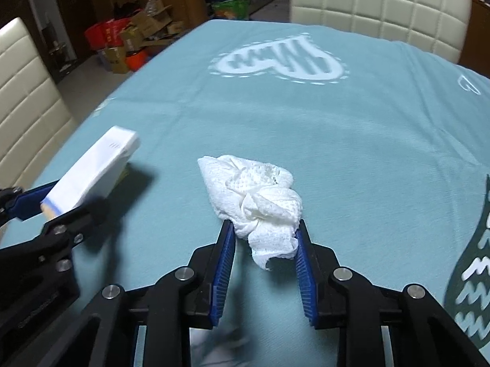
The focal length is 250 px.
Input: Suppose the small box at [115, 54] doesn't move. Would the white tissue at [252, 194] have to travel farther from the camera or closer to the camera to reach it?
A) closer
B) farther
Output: B
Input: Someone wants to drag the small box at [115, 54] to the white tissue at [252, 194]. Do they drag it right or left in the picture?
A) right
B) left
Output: A
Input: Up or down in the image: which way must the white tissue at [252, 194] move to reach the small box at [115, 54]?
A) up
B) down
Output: A
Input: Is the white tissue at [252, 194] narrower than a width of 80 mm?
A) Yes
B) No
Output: A
